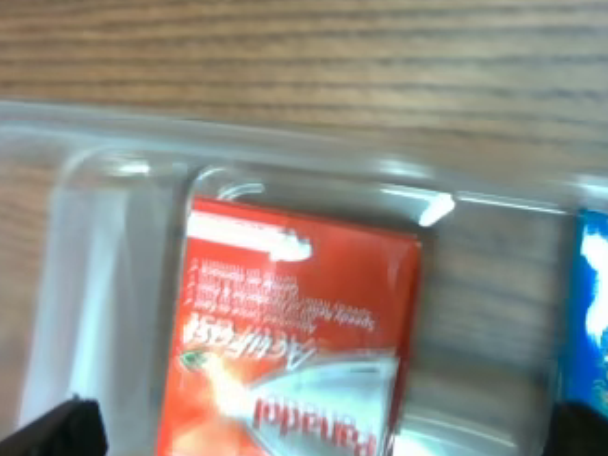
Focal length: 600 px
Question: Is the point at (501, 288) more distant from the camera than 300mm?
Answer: no

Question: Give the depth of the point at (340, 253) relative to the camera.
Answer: 170mm

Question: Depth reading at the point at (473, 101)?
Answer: 190mm

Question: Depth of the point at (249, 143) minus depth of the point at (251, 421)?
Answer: 31mm

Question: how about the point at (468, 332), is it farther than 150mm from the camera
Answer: yes

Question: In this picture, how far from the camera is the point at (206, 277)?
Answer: 181mm

